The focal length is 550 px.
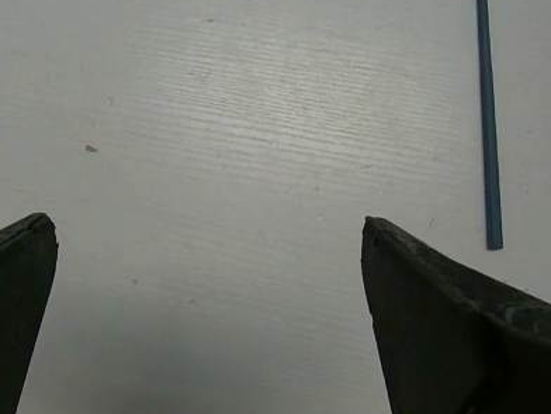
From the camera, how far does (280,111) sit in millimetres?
317

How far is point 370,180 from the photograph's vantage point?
0.321m

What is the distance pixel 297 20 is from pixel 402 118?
84mm

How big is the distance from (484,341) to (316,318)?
0.242m

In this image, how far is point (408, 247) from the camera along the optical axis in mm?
119

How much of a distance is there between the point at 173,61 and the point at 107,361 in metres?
0.175

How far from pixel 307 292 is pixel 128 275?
10.2 cm

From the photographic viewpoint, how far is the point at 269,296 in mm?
317

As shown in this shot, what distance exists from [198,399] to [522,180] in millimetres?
222

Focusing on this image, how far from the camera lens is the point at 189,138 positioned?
314mm

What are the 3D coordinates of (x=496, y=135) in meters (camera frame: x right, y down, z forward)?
(0.127, -0.041, 0.327)

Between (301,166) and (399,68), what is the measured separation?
8.1 cm

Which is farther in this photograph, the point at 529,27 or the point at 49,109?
the point at 529,27

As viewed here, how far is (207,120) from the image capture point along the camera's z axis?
31.4 centimetres

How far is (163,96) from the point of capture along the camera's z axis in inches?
12.29

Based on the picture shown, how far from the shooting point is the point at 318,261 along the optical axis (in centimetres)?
31.9

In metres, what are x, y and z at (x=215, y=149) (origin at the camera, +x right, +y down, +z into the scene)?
(-0.035, -0.033, 0.315)

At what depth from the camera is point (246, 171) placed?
31.6 cm

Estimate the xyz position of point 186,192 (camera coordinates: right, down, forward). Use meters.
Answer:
(-0.051, -0.009, 0.314)

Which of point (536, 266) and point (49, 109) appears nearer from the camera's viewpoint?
point (49, 109)
